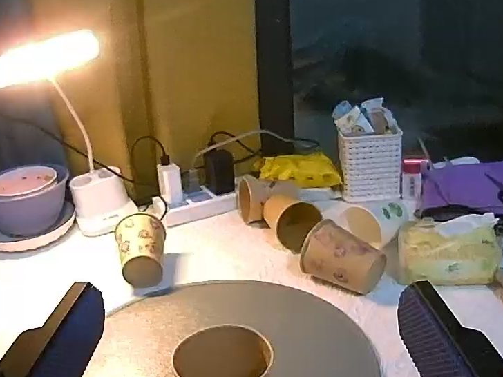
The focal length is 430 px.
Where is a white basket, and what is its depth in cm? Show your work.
Location: (367, 160)
Endpoints: (341, 168), (401, 164)
Size in pixels = sqrt((401 - 341)**2 + (168 - 164)**2) = 60 px
True size ~ 10.0 cm
Depth = focal length * true size / size in pixels = 430 * 10.0 / 60 = 71.7 cm
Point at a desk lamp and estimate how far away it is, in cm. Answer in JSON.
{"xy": [99, 194], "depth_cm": 67.6}
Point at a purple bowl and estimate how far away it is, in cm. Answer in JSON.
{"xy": [19, 216], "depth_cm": 58.6}
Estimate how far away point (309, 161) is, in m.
0.720
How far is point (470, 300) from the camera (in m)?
0.423
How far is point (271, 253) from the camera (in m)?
0.579
